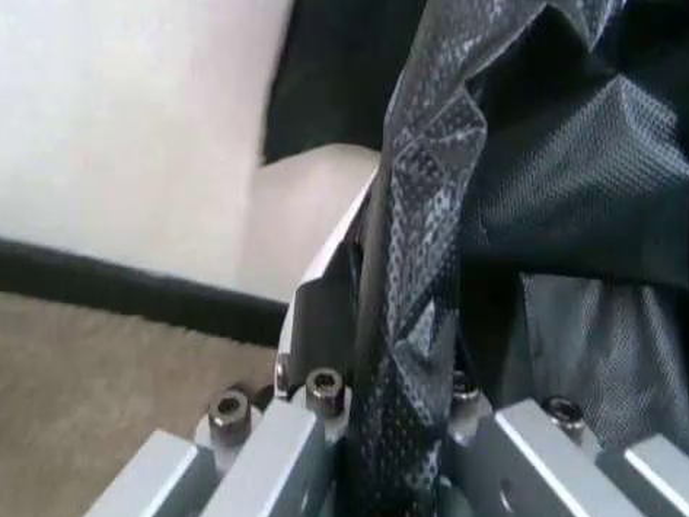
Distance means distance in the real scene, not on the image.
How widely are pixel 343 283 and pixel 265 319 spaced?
0.383 m

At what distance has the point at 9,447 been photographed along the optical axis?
364mm

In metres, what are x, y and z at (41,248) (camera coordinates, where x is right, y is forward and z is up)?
(-0.277, 0.416, 0.007)

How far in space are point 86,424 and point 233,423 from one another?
1.249 ft

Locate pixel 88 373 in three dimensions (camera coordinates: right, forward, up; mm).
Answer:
(-237, 421, -80)

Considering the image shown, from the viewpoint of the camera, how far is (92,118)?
354mm

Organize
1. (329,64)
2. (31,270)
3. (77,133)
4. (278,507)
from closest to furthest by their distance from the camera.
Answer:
(278,507) → (329,64) → (77,133) → (31,270)

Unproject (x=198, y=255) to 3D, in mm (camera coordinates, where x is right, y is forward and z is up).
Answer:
(-139, 443, 2)

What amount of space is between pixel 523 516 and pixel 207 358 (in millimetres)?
439

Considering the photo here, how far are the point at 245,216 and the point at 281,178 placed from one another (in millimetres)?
46

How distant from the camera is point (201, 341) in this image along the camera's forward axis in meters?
0.486

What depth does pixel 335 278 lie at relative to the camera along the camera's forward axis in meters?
0.124

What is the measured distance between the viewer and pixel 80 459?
1.251 feet

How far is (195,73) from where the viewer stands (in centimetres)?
34.6

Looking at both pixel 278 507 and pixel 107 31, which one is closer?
pixel 278 507

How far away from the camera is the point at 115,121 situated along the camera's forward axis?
0.358 meters

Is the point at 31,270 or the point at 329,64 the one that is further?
the point at 31,270

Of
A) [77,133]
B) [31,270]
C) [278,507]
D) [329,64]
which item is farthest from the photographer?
[31,270]

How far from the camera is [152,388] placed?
0.439 m

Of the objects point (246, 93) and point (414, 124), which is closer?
point (414, 124)

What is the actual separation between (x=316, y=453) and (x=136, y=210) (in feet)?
1.227

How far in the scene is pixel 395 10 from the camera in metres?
0.299

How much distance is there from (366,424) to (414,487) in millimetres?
12
